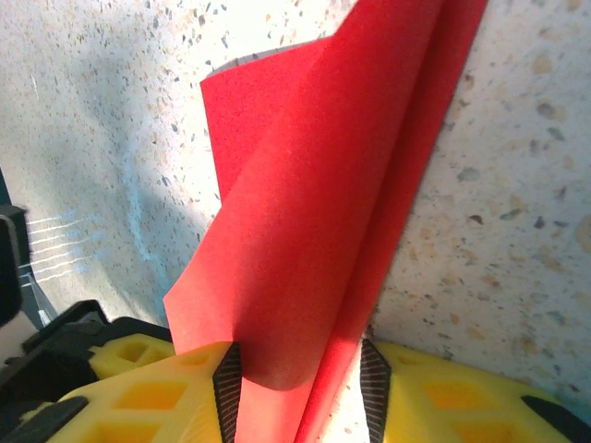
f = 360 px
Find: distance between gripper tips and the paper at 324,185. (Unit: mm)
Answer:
47 mm
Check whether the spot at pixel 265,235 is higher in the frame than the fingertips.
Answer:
yes
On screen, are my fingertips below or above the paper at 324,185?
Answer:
below
